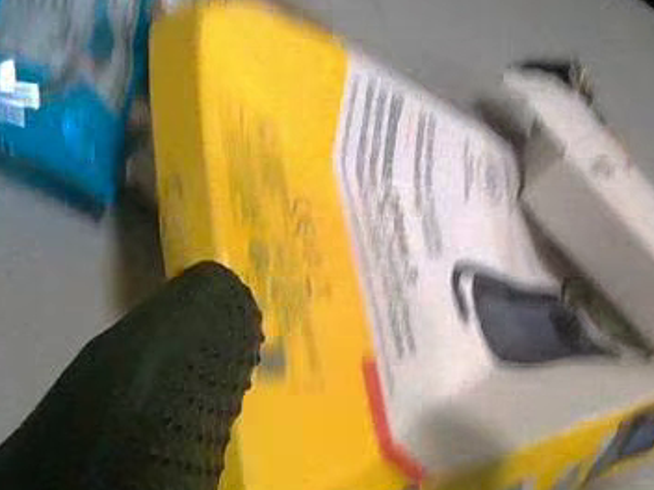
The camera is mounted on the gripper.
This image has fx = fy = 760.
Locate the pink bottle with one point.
not visible
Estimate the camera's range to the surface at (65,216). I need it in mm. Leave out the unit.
168
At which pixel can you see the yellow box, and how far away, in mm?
(366,268), 164 mm
